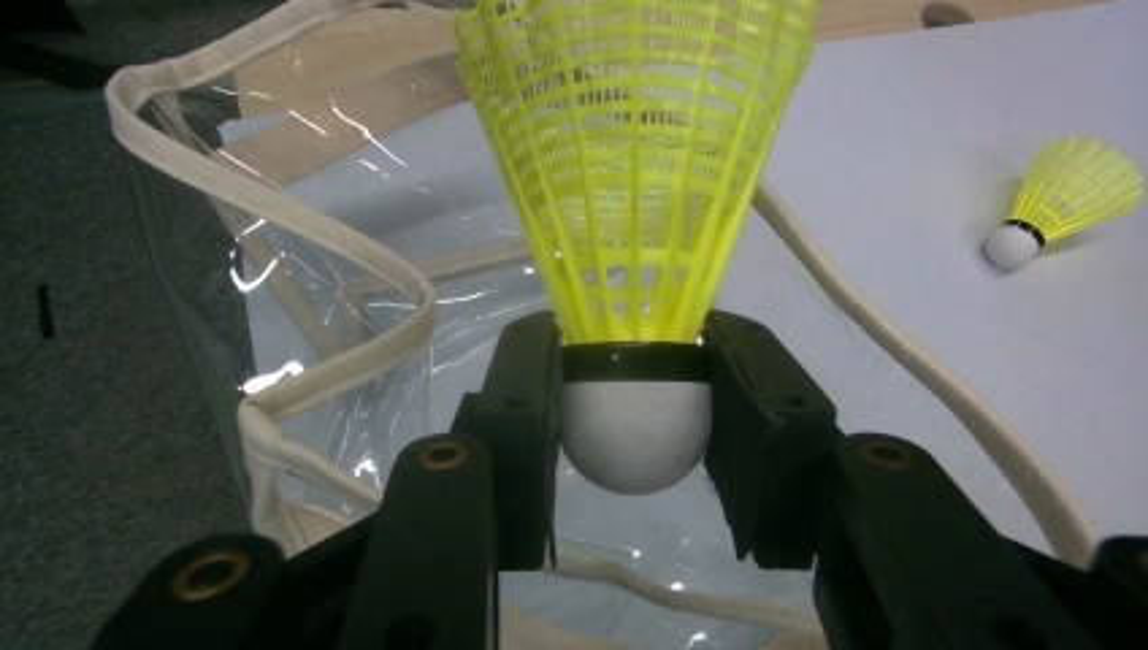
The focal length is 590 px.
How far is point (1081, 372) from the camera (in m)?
0.362
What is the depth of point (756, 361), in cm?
8.7
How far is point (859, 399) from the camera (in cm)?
33.7
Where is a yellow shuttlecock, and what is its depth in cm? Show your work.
Pixel: (1081, 188)
Edge pixels: (1036, 158), (1072, 234)
Size in the image = √((1072 − 1036)² + (234 − 158)²) = 84 px
Real size ≈ 5.3 cm
Depth = focal length × real size / size in the image = 590 × 5.3 / 84 = 37.2 cm
